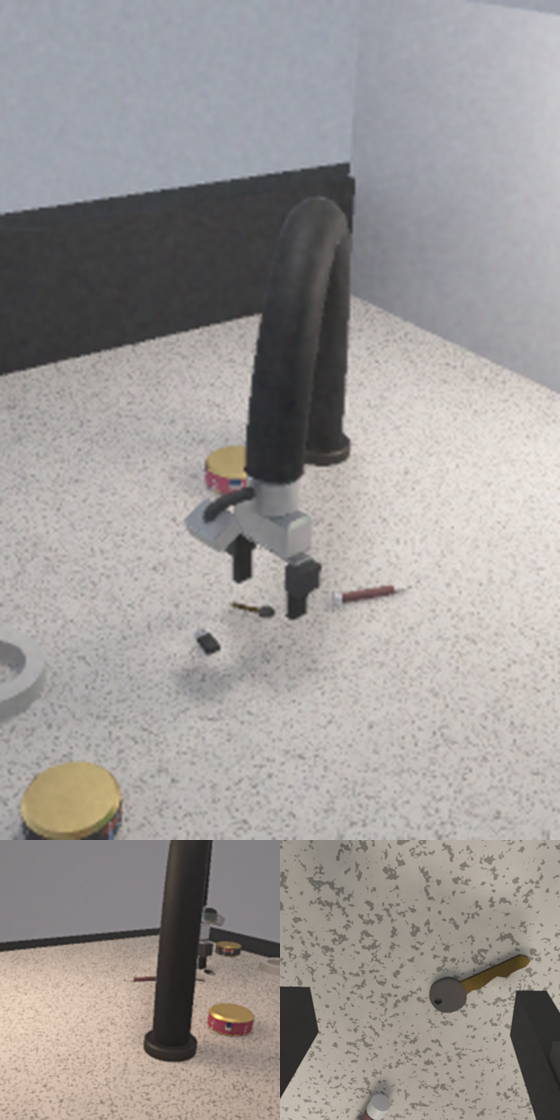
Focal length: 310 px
Checking the spot at (353, 1071) against the key at (459, 989), the one with less depth is the key at (459, 989).
Comparing the spot at (374, 892) and the spot at (303, 1079), the more distant object is the spot at (303, 1079).
When the spot at (367, 1068) and the spot at (317, 944) are compared by camera distance, the farther is the spot at (367, 1068).
The z-distance from the camera to the spot at (353, 882) is 5.5 inches.
In the real scene, the key at (459, 989) and the spot at (367, 1068) are separated by 3.0 inches, point to point.
Relative to the camera, the spot at (461, 1034) sits at a depth of 6.7 inches.
